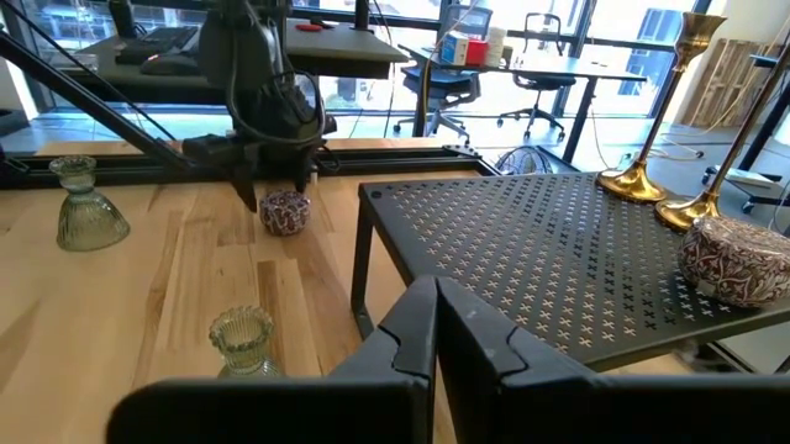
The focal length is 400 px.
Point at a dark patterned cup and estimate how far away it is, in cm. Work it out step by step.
Pixel: (286, 204)
Endpoints: (259, 213), (309, 213)
Apparent span = 309 - 259 = 50 px
Physical span: about 6.1 cm
Distance = focal length * physical span / apparent span = 400 * 6.1 / 50 = 48.8 cm
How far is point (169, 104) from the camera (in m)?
0.851
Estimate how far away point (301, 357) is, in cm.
34.6
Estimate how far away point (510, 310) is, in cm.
22.3
